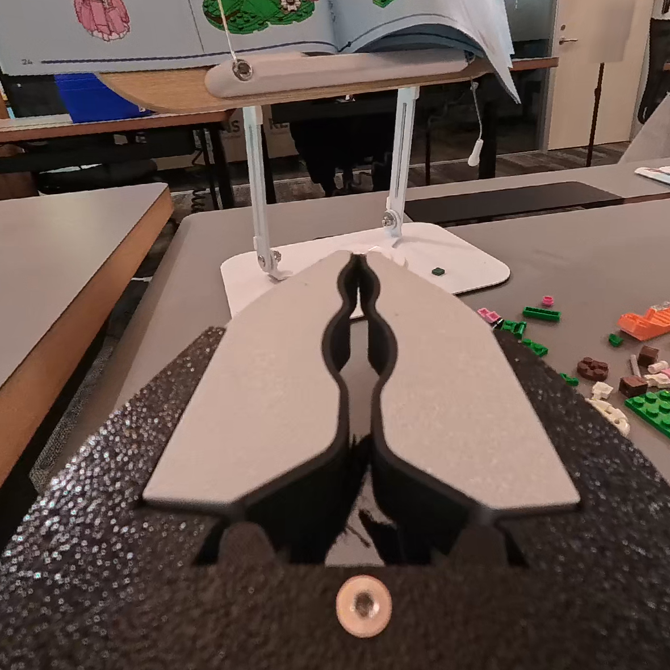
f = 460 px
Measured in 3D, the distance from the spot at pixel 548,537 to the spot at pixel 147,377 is 273 millimeters.
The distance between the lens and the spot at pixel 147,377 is 294 millimeters.
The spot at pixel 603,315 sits 304 millimeters from the camera.
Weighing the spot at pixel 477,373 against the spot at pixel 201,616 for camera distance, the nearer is the spot at pixel 201,616.
